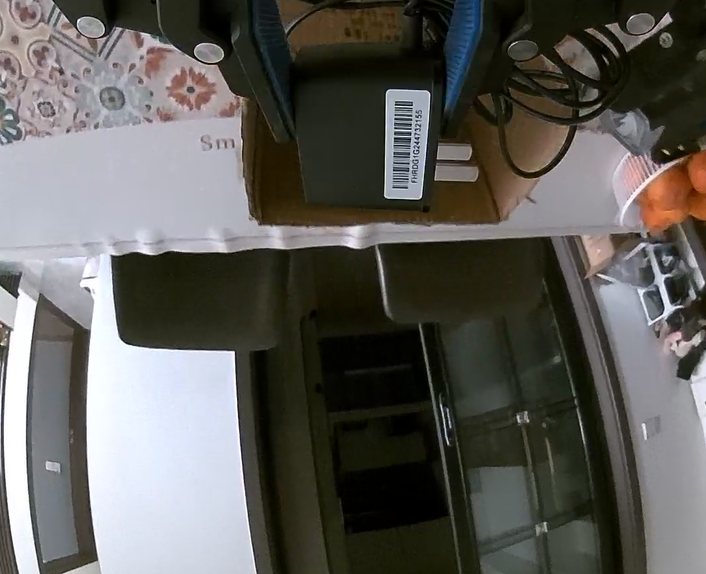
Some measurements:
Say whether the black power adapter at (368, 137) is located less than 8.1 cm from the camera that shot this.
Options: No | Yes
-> No
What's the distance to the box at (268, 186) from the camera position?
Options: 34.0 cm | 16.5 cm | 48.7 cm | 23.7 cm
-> 34.0 cm
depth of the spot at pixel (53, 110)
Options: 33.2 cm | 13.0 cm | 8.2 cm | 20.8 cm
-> 33.2 cm
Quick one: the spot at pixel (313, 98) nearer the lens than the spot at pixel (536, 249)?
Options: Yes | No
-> Yes
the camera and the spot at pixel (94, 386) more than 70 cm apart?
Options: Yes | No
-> Yes
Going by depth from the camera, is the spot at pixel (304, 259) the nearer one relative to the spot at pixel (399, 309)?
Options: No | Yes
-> No
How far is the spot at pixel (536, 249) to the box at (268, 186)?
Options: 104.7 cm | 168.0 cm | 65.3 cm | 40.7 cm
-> 65.3 cm
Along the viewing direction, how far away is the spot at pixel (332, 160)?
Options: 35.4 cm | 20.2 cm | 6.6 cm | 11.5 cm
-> 11.5 cm
